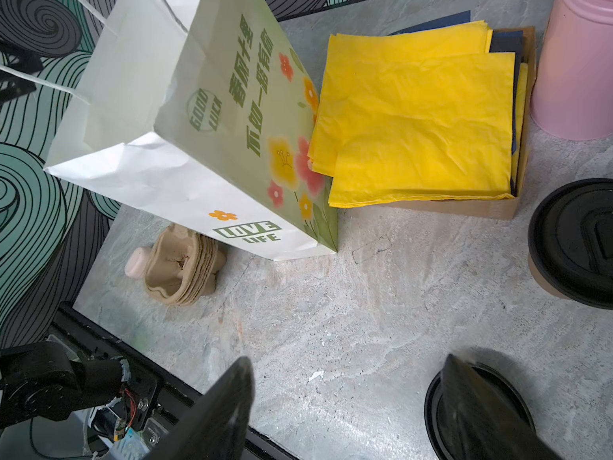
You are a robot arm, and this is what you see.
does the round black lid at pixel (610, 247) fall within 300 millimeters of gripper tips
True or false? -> true
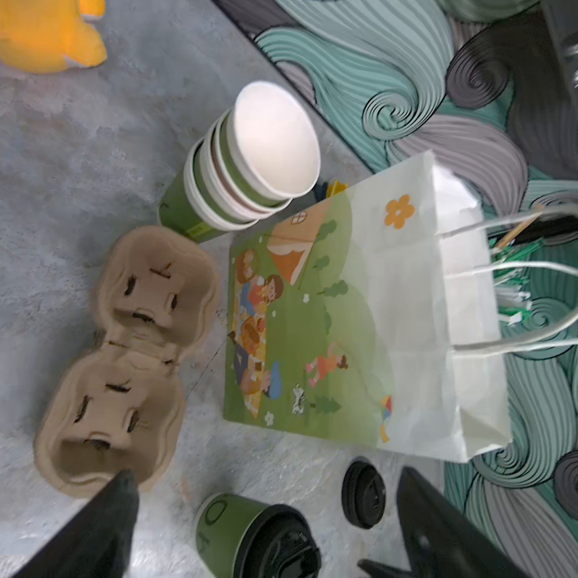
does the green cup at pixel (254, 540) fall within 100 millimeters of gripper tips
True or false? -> false
